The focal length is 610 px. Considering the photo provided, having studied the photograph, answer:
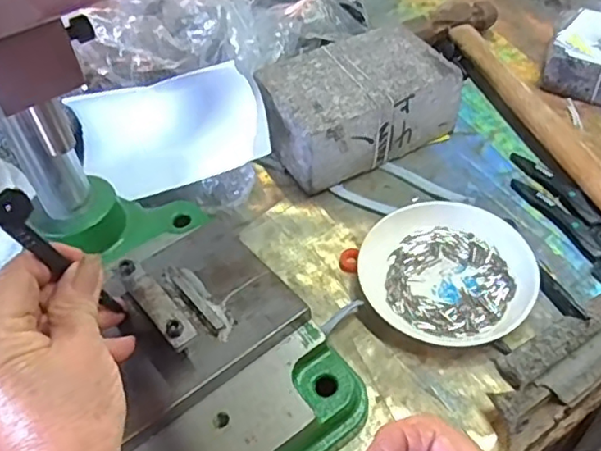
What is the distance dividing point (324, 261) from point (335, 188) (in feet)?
0.240

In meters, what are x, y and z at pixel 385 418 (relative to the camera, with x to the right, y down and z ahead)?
(0.051, 0.115, 0.363)

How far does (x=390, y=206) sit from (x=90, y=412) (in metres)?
0.285

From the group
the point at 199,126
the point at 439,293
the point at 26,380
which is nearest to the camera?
the point at 26,380

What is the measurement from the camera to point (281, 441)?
0.322 m

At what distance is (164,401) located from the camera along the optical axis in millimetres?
329

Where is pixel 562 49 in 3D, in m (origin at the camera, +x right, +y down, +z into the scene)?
(0.233, -0.156, 0.532)

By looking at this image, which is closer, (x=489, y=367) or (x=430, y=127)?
(x=489, y=367)

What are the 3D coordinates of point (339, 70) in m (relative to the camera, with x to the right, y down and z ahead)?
(0.032, -0.125, 0.493)

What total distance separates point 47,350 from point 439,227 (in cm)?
28.5

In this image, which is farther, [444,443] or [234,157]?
[234,157]

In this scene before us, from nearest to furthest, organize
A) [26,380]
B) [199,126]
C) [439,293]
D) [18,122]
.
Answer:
[26,380] → [18,122] → [439,293] → [199,126]

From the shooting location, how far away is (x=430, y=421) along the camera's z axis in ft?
0.888

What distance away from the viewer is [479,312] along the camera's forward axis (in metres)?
0.403

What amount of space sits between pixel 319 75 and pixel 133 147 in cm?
15.6

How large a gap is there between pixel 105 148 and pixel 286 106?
0.472 ft

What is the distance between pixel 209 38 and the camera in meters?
0.482

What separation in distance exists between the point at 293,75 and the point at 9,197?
27.8 cm

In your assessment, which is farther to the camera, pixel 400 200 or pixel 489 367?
pixel 400 200

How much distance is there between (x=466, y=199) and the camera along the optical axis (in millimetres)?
463

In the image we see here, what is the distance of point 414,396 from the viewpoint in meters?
0.370

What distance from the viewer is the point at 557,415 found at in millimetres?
374

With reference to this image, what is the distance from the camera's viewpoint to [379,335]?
0.401 meters
